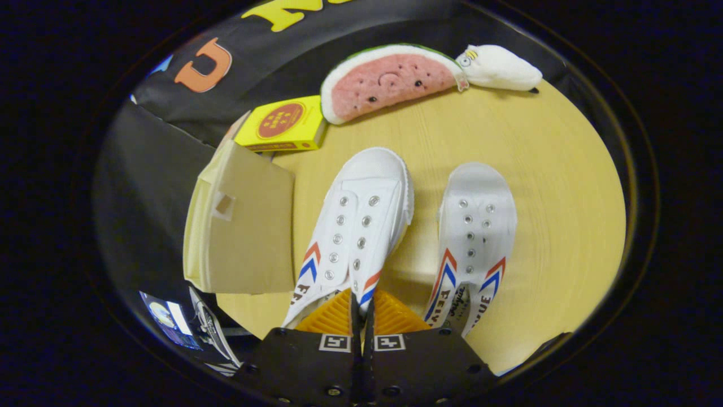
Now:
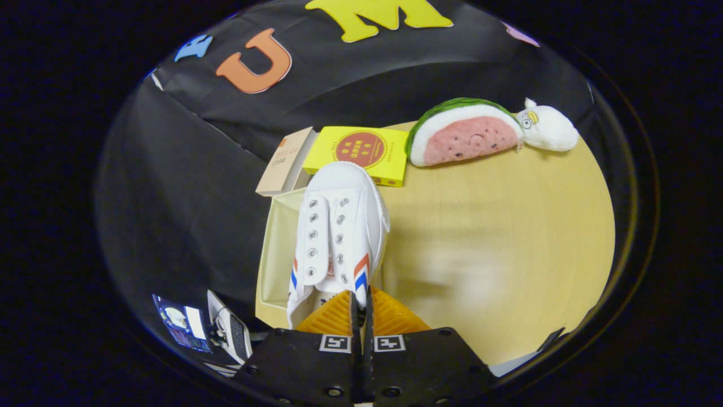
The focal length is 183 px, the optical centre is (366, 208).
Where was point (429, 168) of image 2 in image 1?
[348, 123]
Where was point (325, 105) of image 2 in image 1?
[264, 90]
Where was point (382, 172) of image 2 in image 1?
[295, 136]
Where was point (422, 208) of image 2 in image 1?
[334, 168]
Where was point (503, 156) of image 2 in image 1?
[442, 99]
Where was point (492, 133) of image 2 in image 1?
[410, 69]
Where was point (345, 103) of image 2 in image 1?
[281, 82]
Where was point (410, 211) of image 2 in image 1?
[323, 173]
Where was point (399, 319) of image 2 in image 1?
on the gripper
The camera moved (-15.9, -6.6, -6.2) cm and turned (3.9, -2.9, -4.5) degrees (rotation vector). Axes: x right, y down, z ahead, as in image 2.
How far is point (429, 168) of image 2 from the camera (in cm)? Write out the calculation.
Same point in image 1: (348, 123)
Lens distortion: too large to triangulate
Depth ≈ 42.4 cm
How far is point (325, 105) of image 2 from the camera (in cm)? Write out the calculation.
Same point in image 1: (264, 90)
Lens distortion: too large to triangulate
Depth ≈ 54.1 cm
